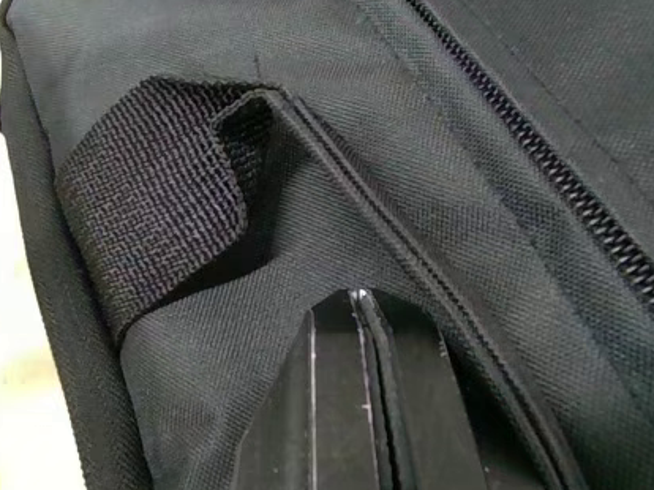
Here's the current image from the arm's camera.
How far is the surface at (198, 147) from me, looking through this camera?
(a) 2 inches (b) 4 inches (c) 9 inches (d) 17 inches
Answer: b
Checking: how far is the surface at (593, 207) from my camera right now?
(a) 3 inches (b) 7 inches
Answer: a
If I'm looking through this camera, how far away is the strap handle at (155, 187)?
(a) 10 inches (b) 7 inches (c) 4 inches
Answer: c
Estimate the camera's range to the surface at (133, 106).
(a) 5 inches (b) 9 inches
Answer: a
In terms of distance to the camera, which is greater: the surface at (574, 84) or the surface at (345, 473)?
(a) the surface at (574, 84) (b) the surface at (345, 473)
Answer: a
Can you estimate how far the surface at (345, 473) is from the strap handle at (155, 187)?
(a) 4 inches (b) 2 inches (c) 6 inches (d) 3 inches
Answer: d
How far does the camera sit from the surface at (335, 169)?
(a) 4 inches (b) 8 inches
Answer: a
